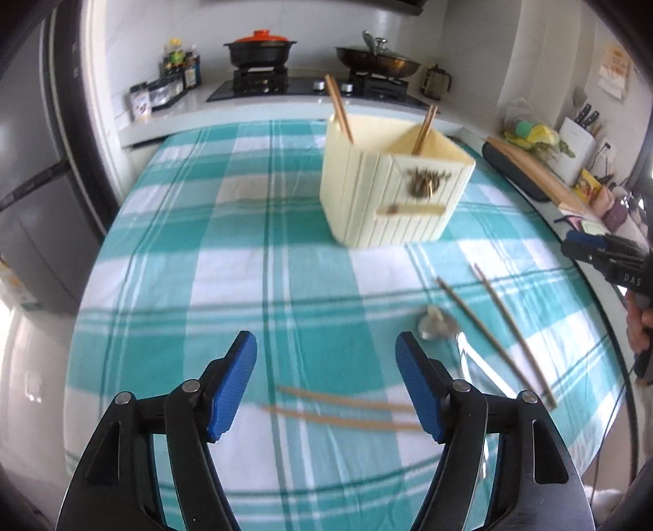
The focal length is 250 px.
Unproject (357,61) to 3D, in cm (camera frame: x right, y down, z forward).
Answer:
(11.0, -70.1, 62.4)

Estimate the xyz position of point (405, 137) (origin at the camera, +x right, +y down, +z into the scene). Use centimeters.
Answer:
(11.5, -19.0, 31.2)

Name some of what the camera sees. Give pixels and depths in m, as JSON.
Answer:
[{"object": "metal spoon", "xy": [437, 323], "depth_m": 0.231}, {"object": "teal checked tablecloth", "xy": [229, 262], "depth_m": 0.270}, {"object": "cream ribbed utensil holder", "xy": [392, 192], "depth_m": 0.242}]

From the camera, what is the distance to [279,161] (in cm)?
42.3

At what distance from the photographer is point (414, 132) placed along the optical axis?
1.013 ft

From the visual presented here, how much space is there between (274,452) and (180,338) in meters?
0.135

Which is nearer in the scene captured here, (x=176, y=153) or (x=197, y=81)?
(x=176, y=153)

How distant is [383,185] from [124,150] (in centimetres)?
69.8

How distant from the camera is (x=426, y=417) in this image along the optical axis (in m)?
0.071

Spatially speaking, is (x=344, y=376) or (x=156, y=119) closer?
(x=344, y=376)

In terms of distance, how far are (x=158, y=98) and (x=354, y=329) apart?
0.805 meters

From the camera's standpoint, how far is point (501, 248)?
0.341m

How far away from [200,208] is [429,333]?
33.4 centimetres

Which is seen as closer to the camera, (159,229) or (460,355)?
(460,355)

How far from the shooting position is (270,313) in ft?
0.777

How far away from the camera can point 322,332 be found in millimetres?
230

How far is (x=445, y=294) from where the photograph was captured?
27.2cm

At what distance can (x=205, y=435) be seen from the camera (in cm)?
5.7
